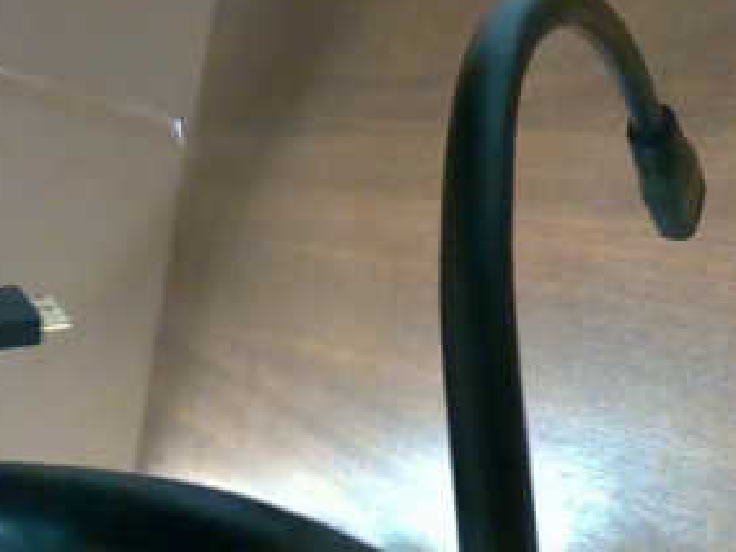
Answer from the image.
> How much distance separates the camera from the surface at (708,532)?
A) 53.4 centimeters
B) 36.9 centimeters
B
> Tell me the distance between the camera and the surface at (364,281).
A) 40.5 centimeters
B) 65.0 centimeters
B
> Where along the depth axis is the surface at (68,164), counting from the camera?
A) 192.3 centimeters
B) 42.8 centimeters
C) 90.7 centimeters
C
> Let me know the depth of the surface at (703,345).
A) 178.4 centimeters
B) 83.1 centimeters
C) 38.7 centimeters
C
